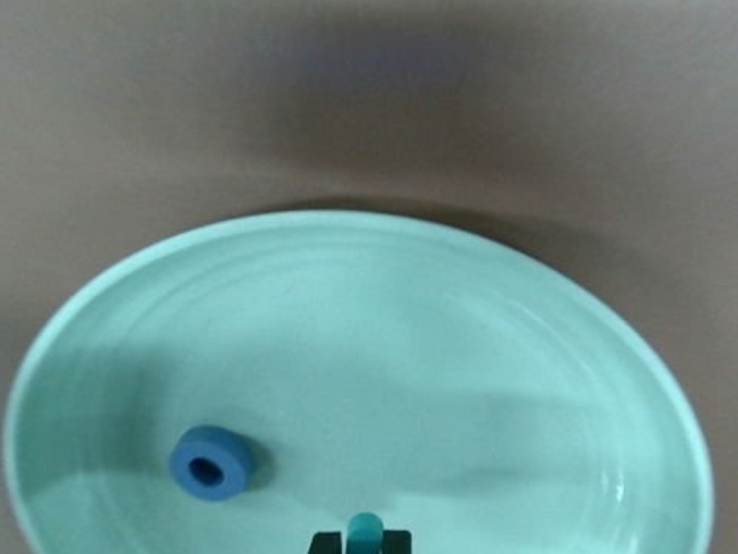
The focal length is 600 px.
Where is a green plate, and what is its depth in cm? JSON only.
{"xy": [415, 375], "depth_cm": 16.9}
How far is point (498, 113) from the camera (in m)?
0.14
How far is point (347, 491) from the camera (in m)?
0.19
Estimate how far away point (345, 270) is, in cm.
15.1
